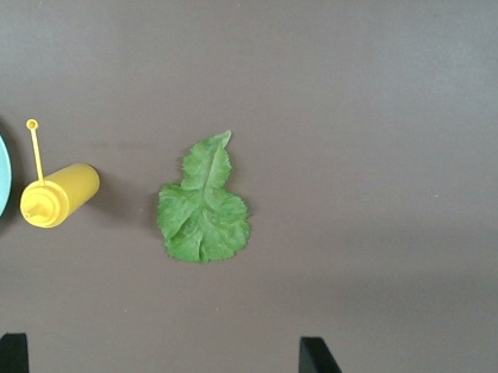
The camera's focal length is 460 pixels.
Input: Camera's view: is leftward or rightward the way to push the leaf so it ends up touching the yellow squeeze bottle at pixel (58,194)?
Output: leftward
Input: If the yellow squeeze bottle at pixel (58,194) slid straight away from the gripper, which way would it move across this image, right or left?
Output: left
